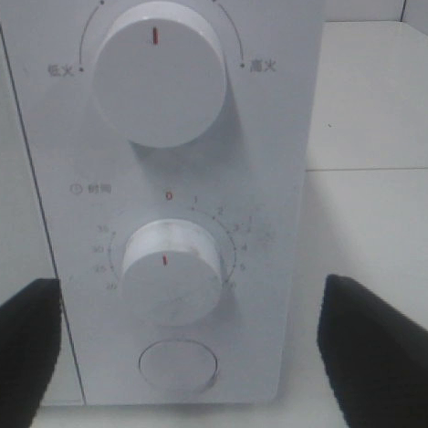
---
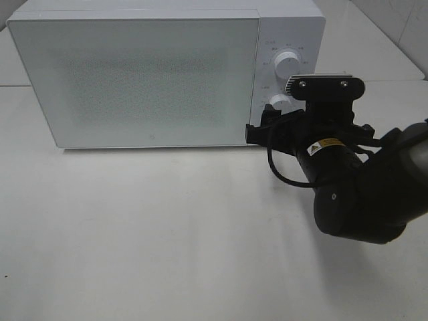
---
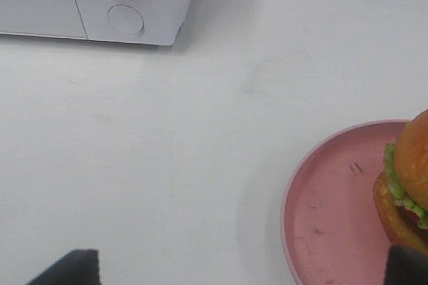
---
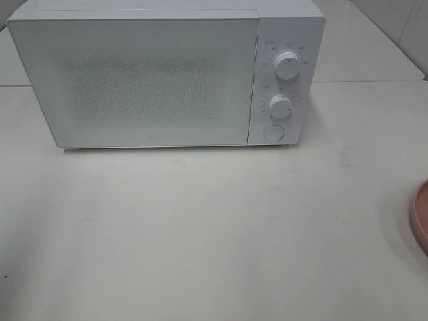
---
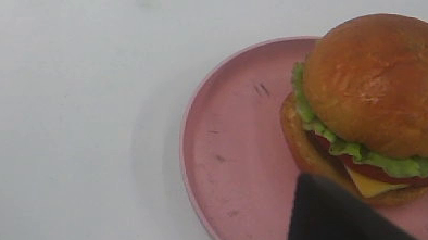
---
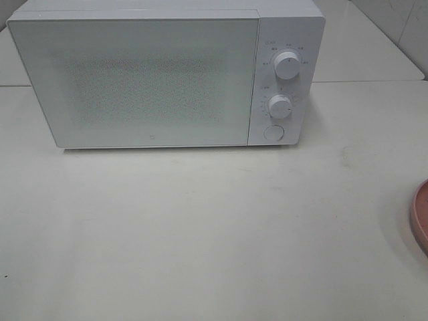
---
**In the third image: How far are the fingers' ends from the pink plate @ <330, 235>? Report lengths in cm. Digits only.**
27.3

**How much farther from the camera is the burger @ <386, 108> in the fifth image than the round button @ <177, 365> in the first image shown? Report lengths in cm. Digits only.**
8.5

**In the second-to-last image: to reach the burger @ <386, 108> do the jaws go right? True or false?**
True

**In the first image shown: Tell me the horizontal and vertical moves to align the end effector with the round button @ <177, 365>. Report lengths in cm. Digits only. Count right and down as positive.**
[-0.5, +7.3]

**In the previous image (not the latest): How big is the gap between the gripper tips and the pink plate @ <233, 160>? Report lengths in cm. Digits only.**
27.3

